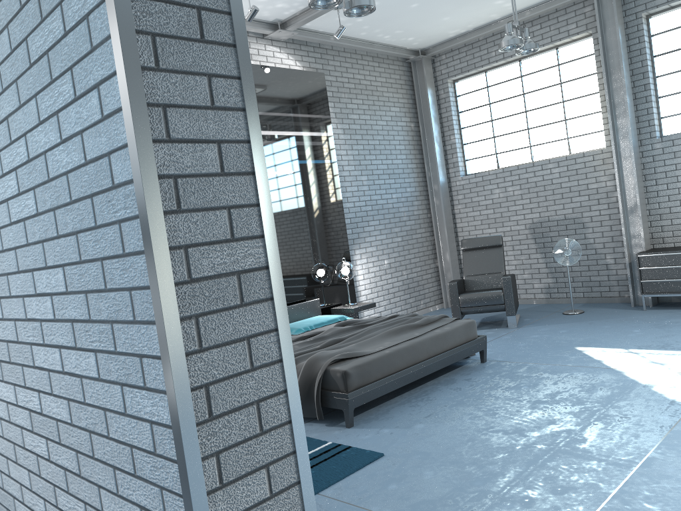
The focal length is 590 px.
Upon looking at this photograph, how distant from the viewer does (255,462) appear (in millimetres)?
1283

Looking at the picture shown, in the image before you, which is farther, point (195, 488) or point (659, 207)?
point (659, 207)

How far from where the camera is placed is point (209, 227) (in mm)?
1244

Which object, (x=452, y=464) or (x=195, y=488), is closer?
(x=195, y=488)

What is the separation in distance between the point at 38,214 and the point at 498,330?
20.2 feet

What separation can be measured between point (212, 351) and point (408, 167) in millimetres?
8052

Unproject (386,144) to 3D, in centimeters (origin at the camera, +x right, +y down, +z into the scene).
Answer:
(67, -164, 868)

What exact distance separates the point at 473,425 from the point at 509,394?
68cm

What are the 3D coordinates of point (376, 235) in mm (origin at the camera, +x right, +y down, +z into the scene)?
(506, -288, 8386)

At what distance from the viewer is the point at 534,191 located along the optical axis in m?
8.30

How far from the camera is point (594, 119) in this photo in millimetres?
7783

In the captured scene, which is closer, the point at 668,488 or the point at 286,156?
the point at 668,488

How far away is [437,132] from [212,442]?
8.36 meters

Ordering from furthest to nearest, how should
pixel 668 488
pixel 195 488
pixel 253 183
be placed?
pixel 668 488 → pixel 253 183 → pixel 195 488

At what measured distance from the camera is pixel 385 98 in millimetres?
8748

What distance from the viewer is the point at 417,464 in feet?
11.5

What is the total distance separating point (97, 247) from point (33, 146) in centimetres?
41

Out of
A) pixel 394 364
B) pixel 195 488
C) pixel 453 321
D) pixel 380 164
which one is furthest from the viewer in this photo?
pixel 380 164

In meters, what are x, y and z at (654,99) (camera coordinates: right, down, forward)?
(3.82, -1.89, 7.16)

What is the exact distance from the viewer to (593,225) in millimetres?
7782

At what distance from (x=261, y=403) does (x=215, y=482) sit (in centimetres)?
19

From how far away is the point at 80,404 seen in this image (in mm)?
1537

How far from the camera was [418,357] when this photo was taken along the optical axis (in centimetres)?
494
